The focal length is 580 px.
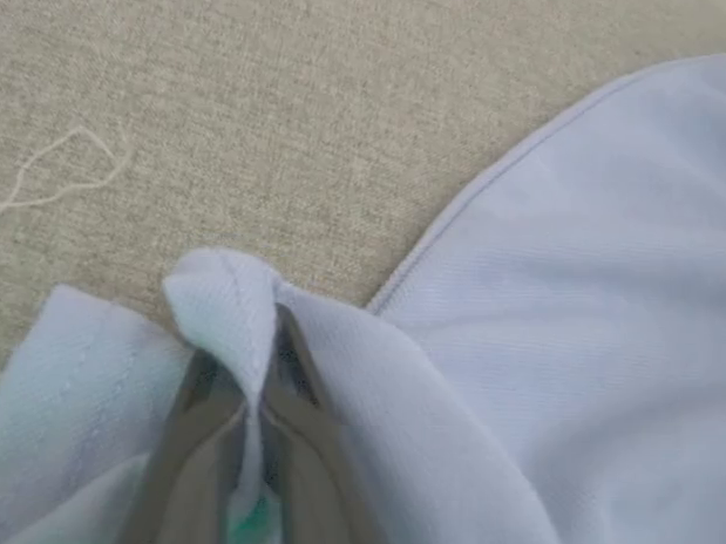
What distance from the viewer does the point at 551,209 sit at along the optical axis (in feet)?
0.539

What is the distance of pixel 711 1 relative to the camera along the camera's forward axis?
29.4 centimetres

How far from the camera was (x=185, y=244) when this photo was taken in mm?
115

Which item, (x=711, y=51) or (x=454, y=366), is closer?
(x=454, y=366)

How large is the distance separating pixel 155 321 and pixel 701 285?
14.4 cm

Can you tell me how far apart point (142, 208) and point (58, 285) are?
0.082 ft

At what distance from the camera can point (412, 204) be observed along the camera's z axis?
146 millimetres

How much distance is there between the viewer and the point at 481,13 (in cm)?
19.8

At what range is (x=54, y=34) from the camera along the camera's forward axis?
12.2 cm

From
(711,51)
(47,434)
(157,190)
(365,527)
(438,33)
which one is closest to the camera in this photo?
(365,527)

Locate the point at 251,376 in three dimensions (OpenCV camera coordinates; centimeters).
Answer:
(-1.6, 1.5, 8.2)

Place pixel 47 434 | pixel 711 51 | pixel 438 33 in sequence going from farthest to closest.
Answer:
pixel 711 51 → pixel 438 33 → pixel 47 434

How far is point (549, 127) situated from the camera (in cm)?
17.8

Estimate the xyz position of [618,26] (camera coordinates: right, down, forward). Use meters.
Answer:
(0.092, -0.091, 0.234)

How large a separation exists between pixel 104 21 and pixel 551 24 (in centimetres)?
15.2

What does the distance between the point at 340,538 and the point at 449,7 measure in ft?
0.573

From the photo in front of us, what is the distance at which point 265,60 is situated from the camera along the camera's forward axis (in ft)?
0.482

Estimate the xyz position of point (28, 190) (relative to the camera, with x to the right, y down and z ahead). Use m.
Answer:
(-0.067, -0.017, 0.104)

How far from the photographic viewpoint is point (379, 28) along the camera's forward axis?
17.2 cm

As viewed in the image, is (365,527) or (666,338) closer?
(365,527)

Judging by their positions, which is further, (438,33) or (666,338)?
(438,33)

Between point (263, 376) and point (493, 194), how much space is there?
9.3 cm

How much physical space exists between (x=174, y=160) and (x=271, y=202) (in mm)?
24
